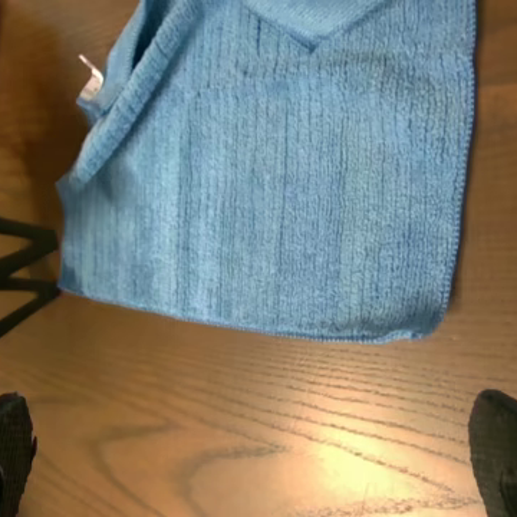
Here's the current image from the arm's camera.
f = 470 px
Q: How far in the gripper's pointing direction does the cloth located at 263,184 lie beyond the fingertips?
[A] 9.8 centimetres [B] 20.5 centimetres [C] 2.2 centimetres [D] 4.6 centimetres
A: B
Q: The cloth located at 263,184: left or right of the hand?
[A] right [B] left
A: A
